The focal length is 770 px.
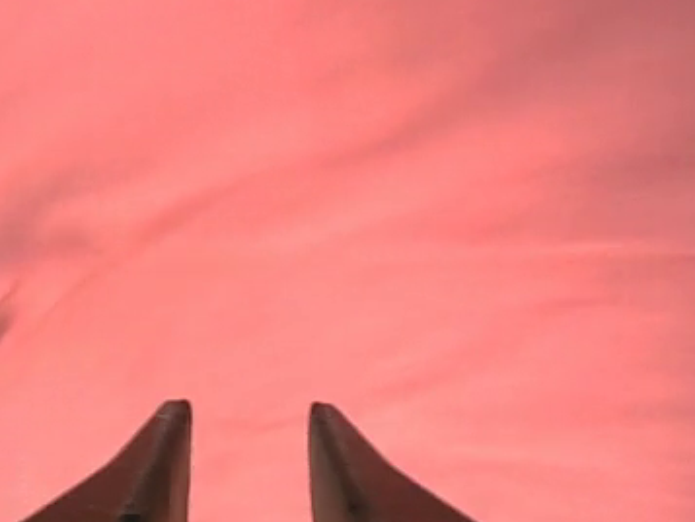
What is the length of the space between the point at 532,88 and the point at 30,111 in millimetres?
163

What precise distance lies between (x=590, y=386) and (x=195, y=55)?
155 mm

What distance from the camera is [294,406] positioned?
286 mm

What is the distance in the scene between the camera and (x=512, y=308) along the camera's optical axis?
0.235 meters

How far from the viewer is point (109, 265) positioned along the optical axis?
0.277 m

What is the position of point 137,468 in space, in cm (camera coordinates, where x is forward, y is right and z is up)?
(10.3, -2.9, -2.9)

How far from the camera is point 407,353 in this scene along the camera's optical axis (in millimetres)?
256

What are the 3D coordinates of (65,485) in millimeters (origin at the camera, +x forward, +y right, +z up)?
(369, -144, -115)

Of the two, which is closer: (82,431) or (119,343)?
(119,343)

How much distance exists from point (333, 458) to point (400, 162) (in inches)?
4.99

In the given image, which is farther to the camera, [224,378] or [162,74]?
[224,378]

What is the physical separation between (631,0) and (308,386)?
161mm

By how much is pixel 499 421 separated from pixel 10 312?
0.665ft

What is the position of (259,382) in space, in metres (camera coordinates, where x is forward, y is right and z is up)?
(0.286, -0.033, -0.046)

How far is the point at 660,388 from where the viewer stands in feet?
0.766

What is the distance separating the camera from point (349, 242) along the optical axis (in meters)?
0.241

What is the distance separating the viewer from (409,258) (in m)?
0.237

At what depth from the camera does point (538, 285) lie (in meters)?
0.229

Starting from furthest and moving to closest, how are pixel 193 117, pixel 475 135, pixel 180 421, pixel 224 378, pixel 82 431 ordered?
1. pixel 82 431
2. pixel 224 378
3. pixel 193 117
4. pixel 475 135
5. pixel 180 421

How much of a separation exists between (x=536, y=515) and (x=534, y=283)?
3.77 inches

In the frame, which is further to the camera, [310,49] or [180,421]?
[310,49]

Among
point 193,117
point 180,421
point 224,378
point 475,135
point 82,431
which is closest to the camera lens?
point 180,421

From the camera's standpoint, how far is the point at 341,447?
11.5 cm
